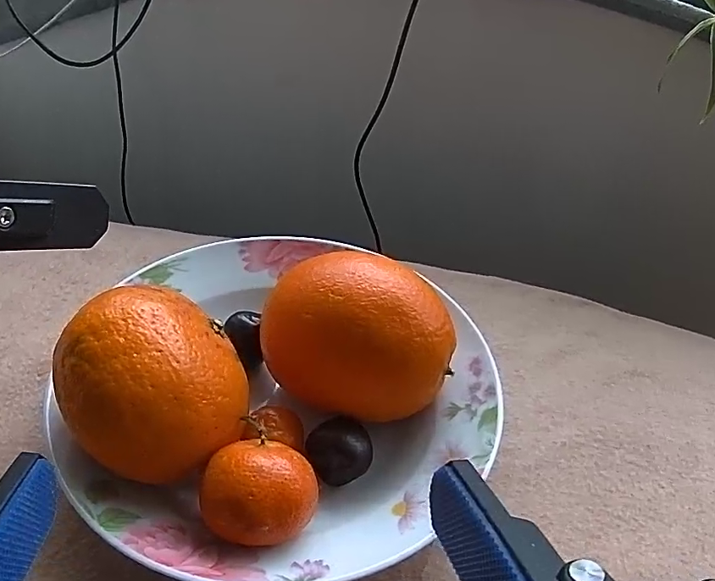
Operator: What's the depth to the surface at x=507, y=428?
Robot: 0.224 m
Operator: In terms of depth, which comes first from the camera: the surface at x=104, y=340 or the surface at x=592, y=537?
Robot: the surface at x=104, y=340
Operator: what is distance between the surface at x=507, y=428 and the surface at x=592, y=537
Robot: 0.064 m
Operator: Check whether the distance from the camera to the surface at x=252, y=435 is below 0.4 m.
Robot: yes
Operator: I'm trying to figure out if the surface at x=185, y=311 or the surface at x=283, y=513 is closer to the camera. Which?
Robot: the surface at x=283, y=513
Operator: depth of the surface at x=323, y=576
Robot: 0.132 m
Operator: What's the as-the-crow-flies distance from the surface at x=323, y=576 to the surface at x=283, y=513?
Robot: 0.022 m
